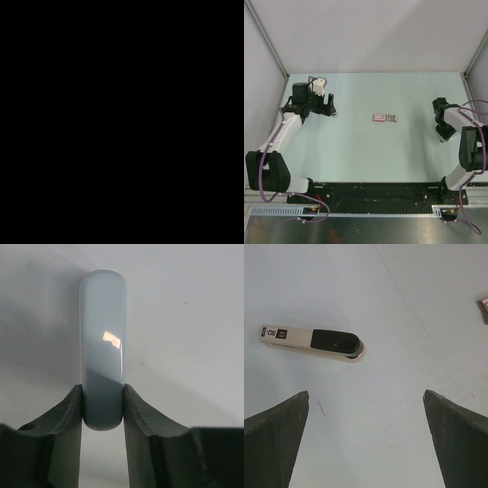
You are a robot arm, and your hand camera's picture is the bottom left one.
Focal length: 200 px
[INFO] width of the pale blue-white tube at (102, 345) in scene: 2.9 cm
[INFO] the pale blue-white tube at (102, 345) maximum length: 10.5 cm
